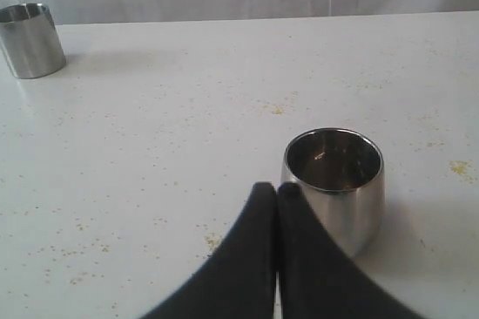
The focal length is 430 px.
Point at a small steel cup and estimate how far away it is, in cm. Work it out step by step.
Pixel: (336, 166)
Opposite edges: (303, 134), (380, 222)
Size in pixels = √((380 − 303)² + (222 − 134)²) = 117 px
Real size ≈ 8.2 cm
Depth = focal length × real size ÷ size in pixels = 430 × 8.2 ÷ 117 = 30.1 cm
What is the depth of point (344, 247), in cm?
29.3
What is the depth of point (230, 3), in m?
0.782
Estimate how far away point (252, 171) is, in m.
0.388
